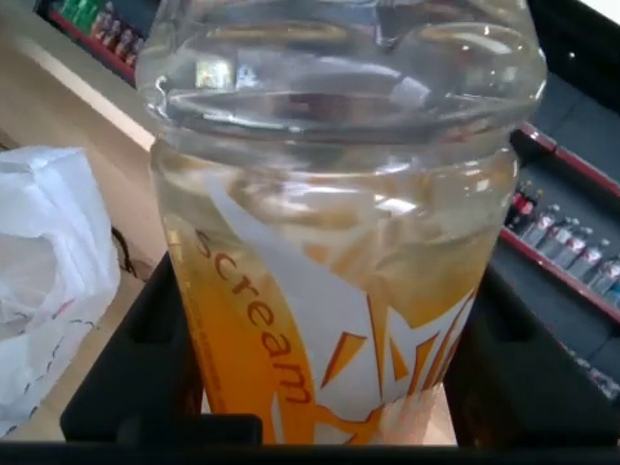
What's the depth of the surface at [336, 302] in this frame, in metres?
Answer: 0.071 m
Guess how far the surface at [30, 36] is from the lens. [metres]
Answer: 0.511 m
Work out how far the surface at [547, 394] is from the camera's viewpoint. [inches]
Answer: 2.7 in
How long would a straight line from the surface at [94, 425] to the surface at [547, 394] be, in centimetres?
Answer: 7.0 cm
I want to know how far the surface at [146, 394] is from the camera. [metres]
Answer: 0.067 m
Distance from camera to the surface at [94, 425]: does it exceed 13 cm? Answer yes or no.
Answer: no
